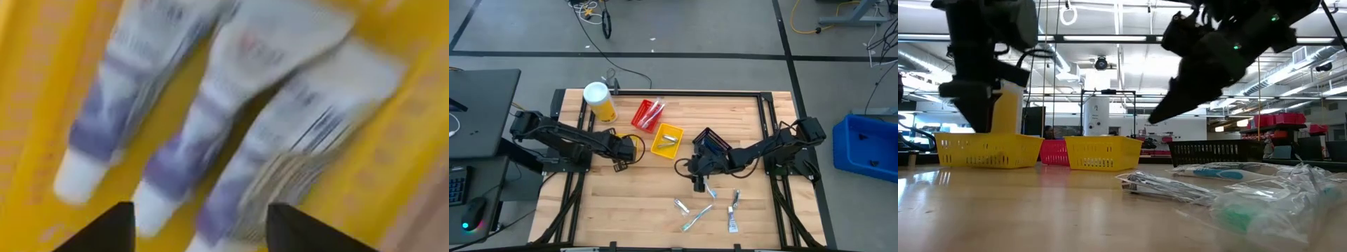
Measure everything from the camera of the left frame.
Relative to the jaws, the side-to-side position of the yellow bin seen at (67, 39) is 4.2 centimeters left.
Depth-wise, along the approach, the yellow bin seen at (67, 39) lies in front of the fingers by 4.9 centimeters.
